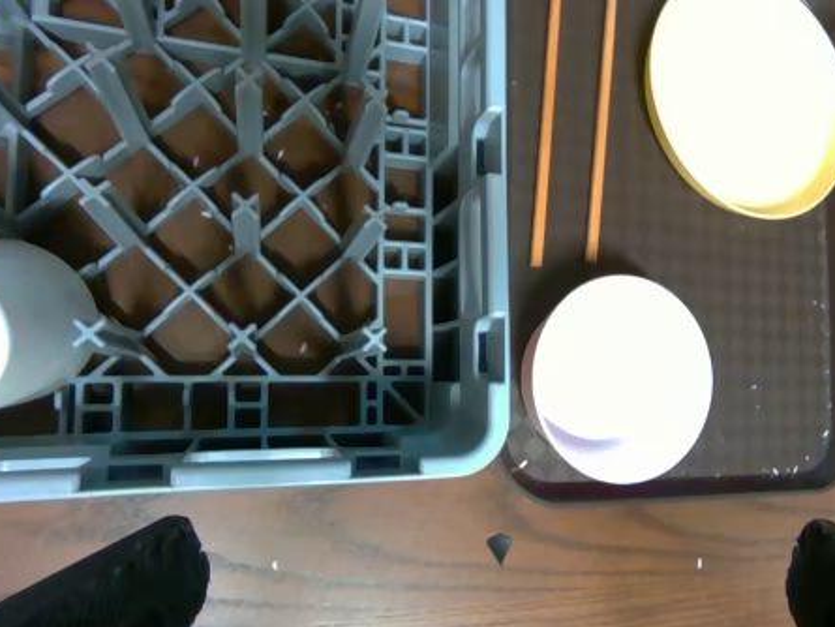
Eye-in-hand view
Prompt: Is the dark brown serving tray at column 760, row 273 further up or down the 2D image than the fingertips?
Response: Up.

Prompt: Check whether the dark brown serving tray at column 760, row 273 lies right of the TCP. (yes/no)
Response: yes

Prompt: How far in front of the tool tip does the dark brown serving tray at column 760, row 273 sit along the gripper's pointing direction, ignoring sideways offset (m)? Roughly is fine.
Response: 0.36 m.

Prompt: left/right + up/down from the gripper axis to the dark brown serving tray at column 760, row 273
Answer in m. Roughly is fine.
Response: 0.20 m to the right and 0.08 m down.

